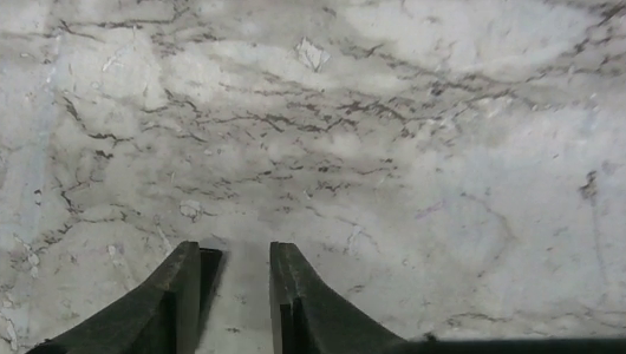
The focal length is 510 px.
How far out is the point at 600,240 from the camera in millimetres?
172

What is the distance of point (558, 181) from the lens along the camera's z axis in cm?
17.2

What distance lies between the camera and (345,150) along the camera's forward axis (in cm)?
17.6

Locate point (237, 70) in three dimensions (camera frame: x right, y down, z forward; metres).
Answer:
(-0.026, -0.037, 0.177)

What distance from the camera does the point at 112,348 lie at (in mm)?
70

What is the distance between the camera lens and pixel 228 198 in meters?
0.18

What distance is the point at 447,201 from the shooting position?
17.5cm

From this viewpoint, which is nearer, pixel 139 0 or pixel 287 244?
pixel 287 244

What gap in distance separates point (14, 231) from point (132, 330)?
13.7cm

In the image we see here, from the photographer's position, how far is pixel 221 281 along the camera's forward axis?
181mm

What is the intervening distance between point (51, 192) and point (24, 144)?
0.84 inches

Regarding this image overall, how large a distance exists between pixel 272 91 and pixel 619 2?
11.1 cm

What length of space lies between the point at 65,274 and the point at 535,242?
0.17 meters

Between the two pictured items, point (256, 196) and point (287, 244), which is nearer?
point (287, 244)

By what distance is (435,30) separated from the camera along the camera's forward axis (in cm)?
17.2

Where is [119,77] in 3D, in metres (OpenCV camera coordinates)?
(-0.070, -0.036, 0.180)

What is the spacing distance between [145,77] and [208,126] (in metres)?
0.03

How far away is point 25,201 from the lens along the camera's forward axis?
0.18m

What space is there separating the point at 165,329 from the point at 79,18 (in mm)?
138

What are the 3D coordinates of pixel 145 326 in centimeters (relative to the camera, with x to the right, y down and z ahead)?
(-2.8, 2.5, 8.2)
